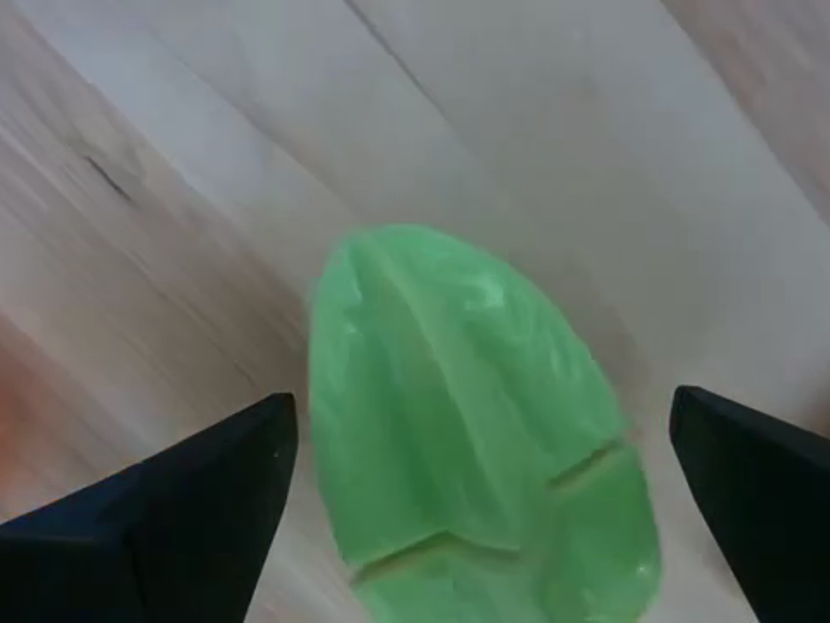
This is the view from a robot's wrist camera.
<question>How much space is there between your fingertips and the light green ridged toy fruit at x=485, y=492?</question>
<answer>23 mm</answer>
